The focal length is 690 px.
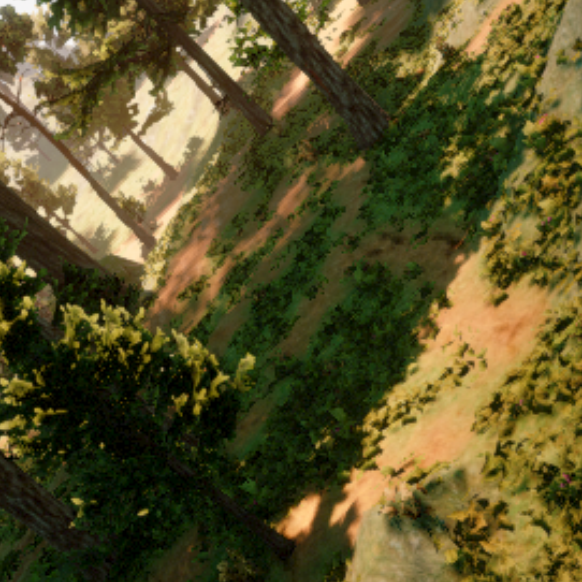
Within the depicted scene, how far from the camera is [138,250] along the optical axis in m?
49.0

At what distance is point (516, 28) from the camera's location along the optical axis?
50.9 feet

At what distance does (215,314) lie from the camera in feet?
68.6

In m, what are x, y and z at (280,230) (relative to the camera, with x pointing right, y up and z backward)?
(-0.39, 1.81, -21.81)

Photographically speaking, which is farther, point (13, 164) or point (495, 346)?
point (13, 164)

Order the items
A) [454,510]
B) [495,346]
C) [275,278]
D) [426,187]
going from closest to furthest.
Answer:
[454,510] → [495,346] → [426,187] → [275,278]

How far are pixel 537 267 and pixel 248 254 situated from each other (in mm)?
13453

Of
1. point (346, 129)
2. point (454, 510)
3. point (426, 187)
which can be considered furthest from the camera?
point (346, 129)

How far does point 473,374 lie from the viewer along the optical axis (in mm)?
10008

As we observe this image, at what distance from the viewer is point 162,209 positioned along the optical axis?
2069 inches

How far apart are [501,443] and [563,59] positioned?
699cm

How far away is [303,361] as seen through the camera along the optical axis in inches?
569

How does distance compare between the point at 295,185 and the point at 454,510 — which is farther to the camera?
the point at 295,185

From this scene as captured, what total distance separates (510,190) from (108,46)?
95.0ft

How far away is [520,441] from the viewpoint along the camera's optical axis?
8.05m

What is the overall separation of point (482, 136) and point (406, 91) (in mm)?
8271

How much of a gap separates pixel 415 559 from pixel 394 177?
446 inches

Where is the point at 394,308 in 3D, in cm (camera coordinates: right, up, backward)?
(194, -38, -1326)

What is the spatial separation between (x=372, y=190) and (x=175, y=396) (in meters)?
10.3

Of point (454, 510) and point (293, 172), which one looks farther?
point (293, 172)

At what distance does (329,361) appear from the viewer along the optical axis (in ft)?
44.5

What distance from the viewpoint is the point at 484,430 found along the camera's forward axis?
864 cm

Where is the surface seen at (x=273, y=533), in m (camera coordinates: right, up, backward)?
(-0.27, -3.65, -10.01)
